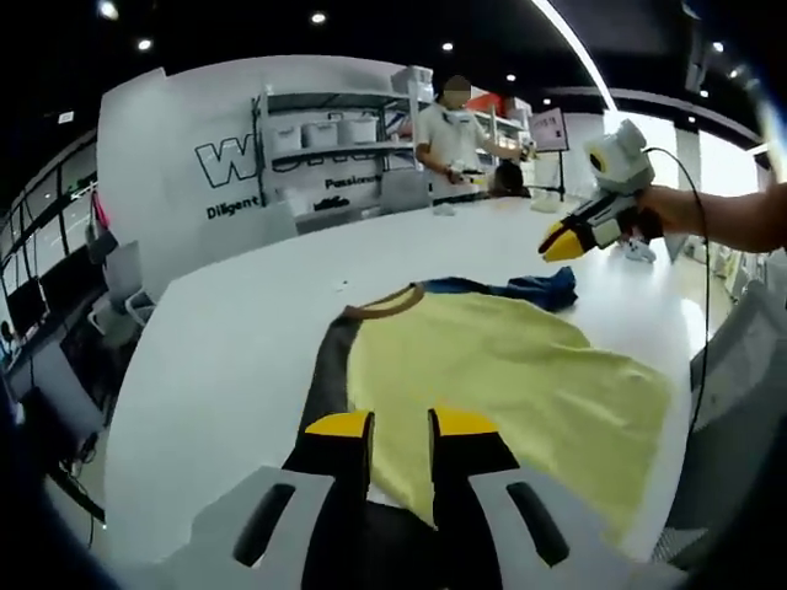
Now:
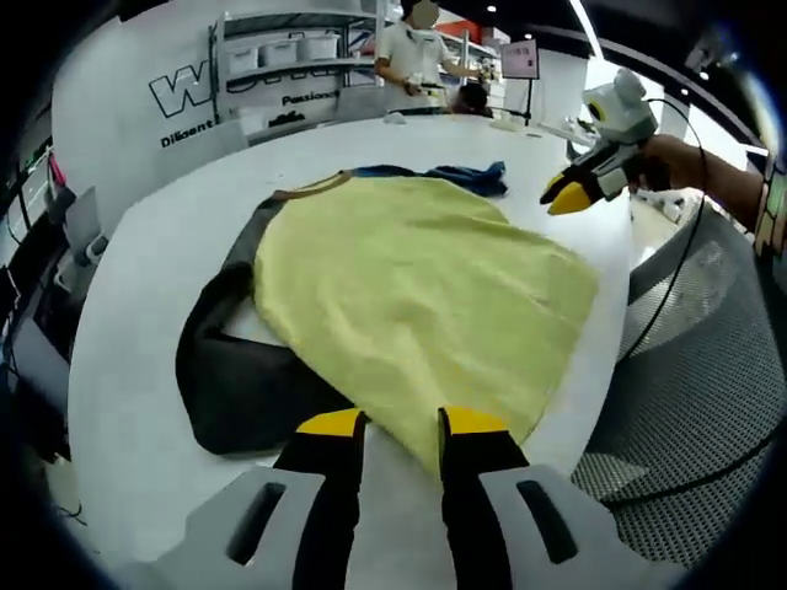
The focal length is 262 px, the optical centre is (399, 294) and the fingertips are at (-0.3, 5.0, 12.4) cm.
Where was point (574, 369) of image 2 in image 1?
[651, 483]
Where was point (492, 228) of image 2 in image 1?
[577, 354]
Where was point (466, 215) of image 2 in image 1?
[553, 344]
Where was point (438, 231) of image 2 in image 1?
[529, 366]
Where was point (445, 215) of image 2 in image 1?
[532, 345]
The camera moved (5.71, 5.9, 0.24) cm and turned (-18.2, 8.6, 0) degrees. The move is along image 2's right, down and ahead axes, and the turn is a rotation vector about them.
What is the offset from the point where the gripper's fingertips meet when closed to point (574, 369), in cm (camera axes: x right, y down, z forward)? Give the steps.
Same point in image 1: (651, 483)
Lens distortion: too large to triangulate
Depth by eye: about 15.6 cm
Right of the camera: about 13.0 cm
Down from the camera: about 5.5 cm
From the fingertips = (right, down, depth) - fingertips = (13.0, 5.5, 15.6) - (-0.3, 5.0, 12.4) = (13.3, 0.5, 3.2) cm
Between the fingers? no
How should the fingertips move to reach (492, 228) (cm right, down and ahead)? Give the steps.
Same point in image 1: (577, 354)
Lens distortion: too large to triangulate
Depth by eye: about 27.4 cm
Right of the camera: about 10.4 cm
Down from the camera: about -7.5 cm
From the fingertips = (right, down, depth) - fingertips = (10.4, -7.5, 27.4) - (-0.3, 5.0, 12.4) = (10.7, -12.5, 15.0) cm
Between the fingers? no
